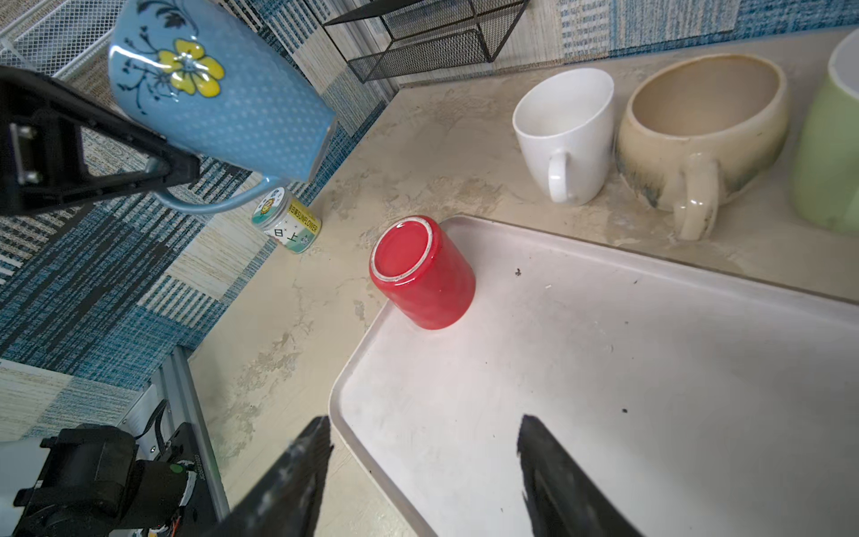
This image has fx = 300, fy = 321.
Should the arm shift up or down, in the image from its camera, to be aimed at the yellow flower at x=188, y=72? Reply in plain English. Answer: That's a move up.
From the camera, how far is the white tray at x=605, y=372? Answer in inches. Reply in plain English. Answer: 9.3in, roughly.
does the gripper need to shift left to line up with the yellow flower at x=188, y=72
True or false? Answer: True.
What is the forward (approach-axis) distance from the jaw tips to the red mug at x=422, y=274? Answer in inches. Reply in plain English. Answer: 7.1in.
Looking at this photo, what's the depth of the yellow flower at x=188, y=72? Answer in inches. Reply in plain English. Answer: It's 6.6in away.
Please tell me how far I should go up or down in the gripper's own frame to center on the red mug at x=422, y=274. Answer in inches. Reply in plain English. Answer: Shift 1.6in down.
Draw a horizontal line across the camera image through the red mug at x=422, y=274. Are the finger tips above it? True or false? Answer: False.
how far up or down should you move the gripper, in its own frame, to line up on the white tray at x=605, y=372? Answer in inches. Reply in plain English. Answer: Move 3.4in down.
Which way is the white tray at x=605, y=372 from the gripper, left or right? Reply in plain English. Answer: Right, judging by the image.
